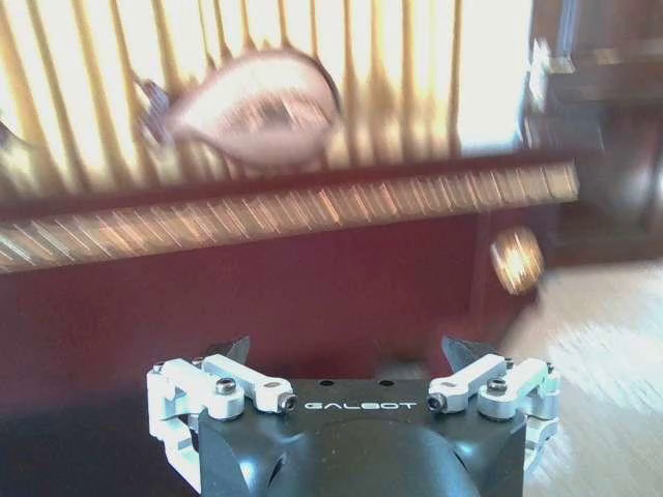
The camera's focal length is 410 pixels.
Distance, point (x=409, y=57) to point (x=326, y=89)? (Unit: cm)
61 centimetres
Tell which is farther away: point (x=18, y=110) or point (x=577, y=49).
point (x=18, y=110)
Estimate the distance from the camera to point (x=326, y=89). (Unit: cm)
161 centimetres
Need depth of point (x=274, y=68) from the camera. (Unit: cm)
156 centimetres
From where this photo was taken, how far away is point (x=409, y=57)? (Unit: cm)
196 centimetres
